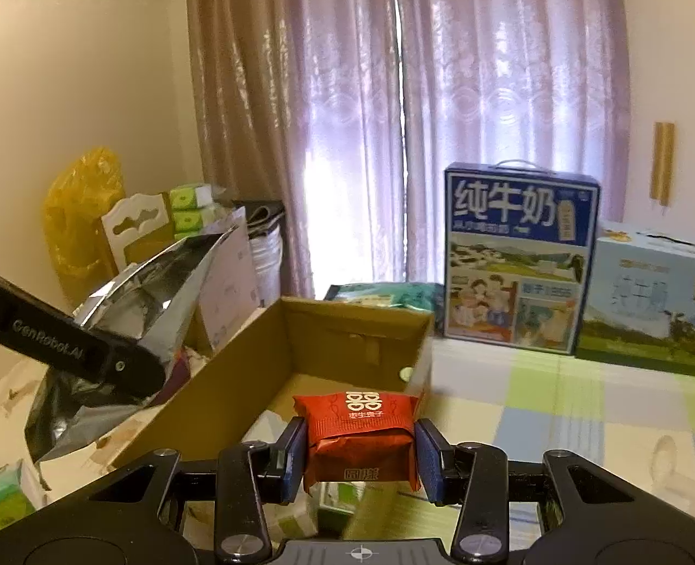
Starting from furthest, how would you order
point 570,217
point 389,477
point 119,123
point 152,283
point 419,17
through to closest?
point 119,123
point 419,17
point 570,217
point 152,283
point 389,477

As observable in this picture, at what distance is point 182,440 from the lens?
0.372 metres

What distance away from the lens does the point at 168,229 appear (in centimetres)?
142.3

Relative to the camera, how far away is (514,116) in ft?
4.282

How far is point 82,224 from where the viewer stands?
4.060 feet

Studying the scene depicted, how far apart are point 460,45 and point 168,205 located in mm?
1270

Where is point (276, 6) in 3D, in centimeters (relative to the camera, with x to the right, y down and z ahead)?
(-30.4, -118.0, 142.0)

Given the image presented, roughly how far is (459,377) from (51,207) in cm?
148.2

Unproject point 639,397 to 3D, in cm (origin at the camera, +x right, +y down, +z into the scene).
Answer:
(43.0, 15.7, 46.7)

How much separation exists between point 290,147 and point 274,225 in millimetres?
338

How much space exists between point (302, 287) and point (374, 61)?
40.45 inches

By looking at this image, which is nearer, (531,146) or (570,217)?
(570,217)

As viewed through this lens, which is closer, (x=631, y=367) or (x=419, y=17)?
(x=631, y=367)

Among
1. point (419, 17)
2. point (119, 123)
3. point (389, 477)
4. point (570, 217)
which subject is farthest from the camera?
point (119, 123)

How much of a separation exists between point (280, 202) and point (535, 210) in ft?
4.411

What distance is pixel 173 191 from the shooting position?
4.609ft

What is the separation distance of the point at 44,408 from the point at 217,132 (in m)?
1.919

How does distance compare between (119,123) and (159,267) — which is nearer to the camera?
(159,267)

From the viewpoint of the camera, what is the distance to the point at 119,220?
1.309m

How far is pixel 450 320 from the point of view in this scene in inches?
25.58

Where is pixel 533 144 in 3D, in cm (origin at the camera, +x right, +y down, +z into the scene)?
(66.1, -51.3, 130.3)

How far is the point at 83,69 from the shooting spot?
1.269m

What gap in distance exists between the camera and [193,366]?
3.697 ft
